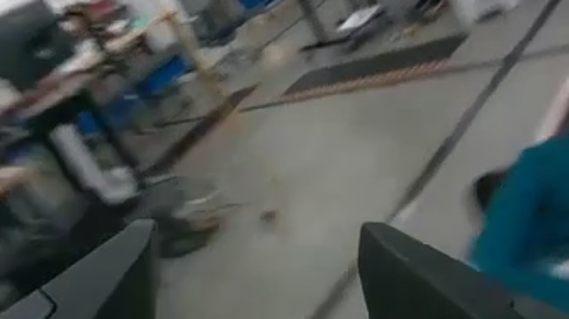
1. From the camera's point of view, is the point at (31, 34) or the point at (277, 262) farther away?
The point at (31, 34)
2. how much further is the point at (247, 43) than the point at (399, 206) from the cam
Approx. 3.42 m
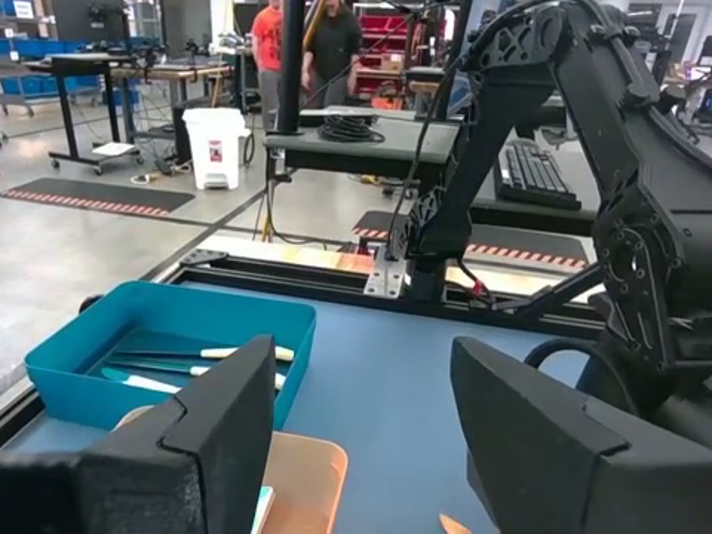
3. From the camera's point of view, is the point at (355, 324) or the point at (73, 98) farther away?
The point at (73, 98)
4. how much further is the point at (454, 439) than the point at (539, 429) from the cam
Approx. 0.40 m
